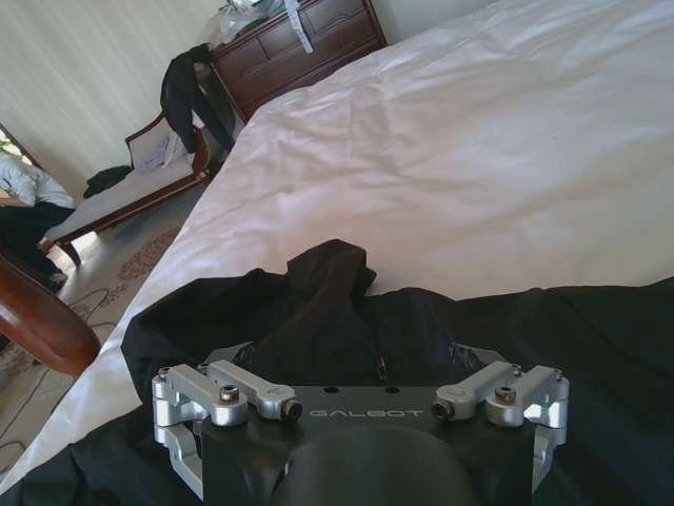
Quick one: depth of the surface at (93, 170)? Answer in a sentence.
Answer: In this image, the depth of the surface at (93, 170) is roughly 3.89 meters.
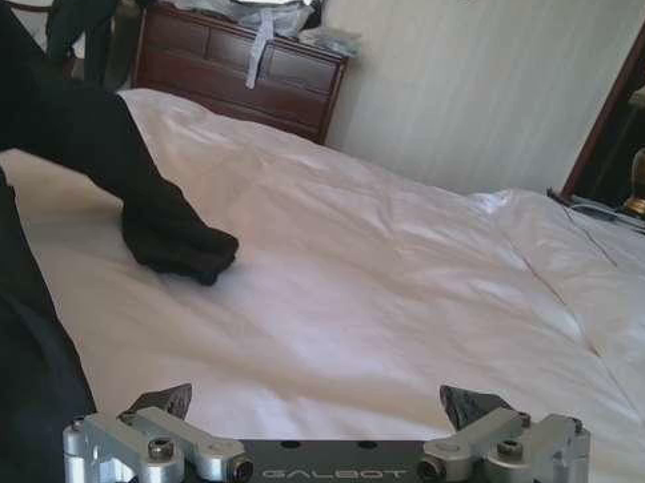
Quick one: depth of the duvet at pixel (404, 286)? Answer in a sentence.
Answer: In this image, the depth of the duvet at pixel (404, 286) is roughly 0.72 meters.
